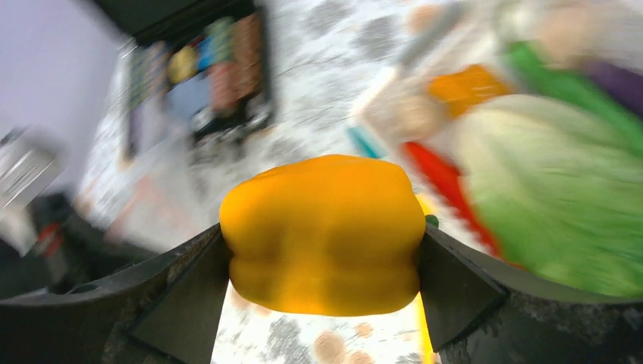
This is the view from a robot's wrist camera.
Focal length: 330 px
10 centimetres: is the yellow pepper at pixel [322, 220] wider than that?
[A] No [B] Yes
A
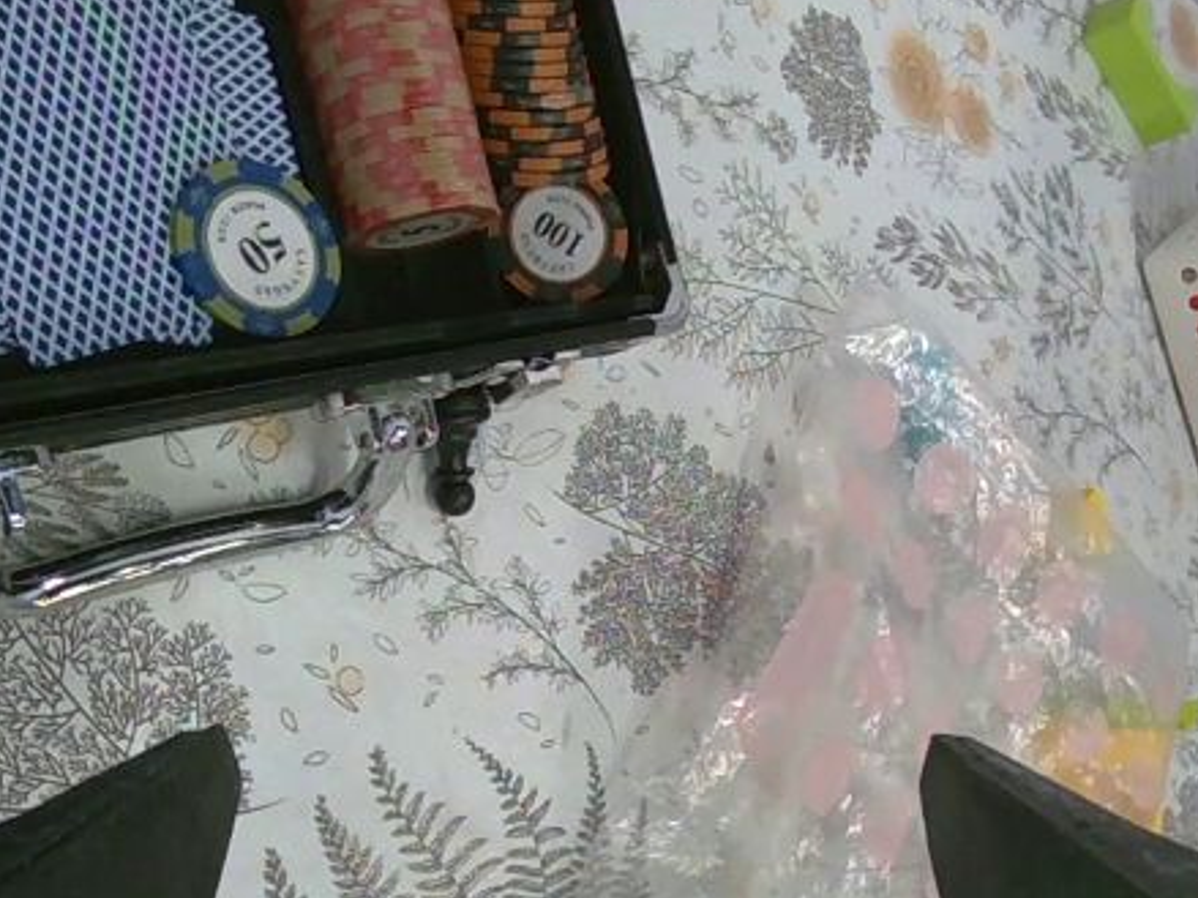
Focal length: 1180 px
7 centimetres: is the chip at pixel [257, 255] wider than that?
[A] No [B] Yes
A
